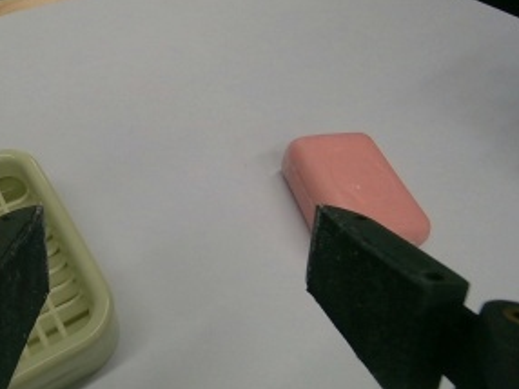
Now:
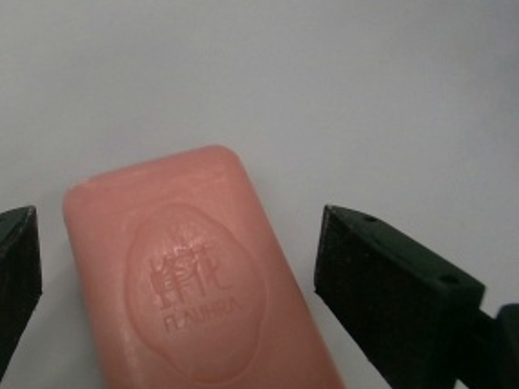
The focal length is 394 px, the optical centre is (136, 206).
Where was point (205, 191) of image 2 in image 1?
[358, 147]
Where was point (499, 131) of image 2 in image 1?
[495, 158]
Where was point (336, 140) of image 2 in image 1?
[407, 151]
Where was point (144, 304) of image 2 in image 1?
[338, 180]
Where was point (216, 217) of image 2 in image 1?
[364, 156]
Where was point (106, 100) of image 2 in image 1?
[283, 119]
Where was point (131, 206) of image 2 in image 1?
[325, 148]
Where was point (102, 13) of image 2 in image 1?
[273, 79]
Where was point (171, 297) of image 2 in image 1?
[349, 179]
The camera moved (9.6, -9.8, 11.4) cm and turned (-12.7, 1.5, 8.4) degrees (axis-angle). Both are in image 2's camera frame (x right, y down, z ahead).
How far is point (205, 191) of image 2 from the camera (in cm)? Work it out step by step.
Match in image 1: (358, 147)
Lens distortion: small
Corrected for the turn = (358, 147) rotated by (12.7, -1.5, -8.4) degrees = (341, 21)
Parallax in y = 21 - 191 = -170 px
Pixels from centre = 21 - 206 = -185 px
Depth = (focal length * move down - pixels from centre * move ahead) / parallax = (394 * (-9.8) - (-185) * 11.4) / (-170) = (-3861.2 - (-2109)) / (-170) = -1752.2 / (-170) = 10.3 cm
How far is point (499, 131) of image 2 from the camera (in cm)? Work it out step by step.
Match in image 1: (495, 158)
Lens distortion: small
Corrected for the turn = (495, 158) rotated by (12.7, -1.5, -8.4) degrees = (483, 13)
Parallax in y = 13 - 131 = -118 px
Pixels from centre = 13 - 206 = -193 px
Depth = (focal length * move down - pixels from centre * move ahead) / parallax = (394 * (-9.8) - (-193) * 11.4) / (-118) = (-3861.2 - (-2200.2)) / (-118) = -1661 / (-118) = 14.1 cm
